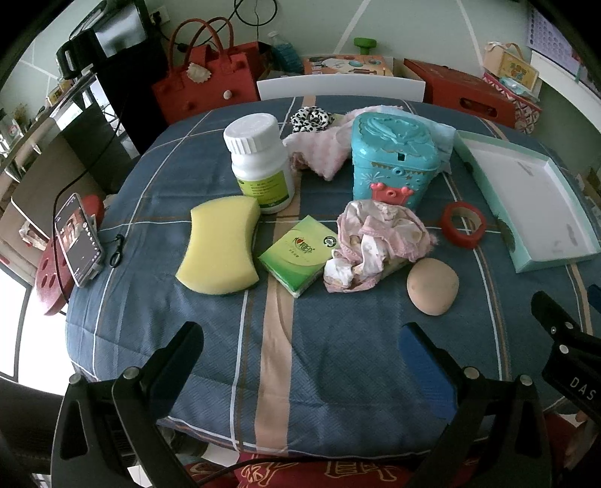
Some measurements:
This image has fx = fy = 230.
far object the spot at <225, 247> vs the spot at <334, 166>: The spot at <334, 166>.
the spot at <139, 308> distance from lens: 8.1 inches.
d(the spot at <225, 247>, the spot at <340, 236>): 3.9 inches.
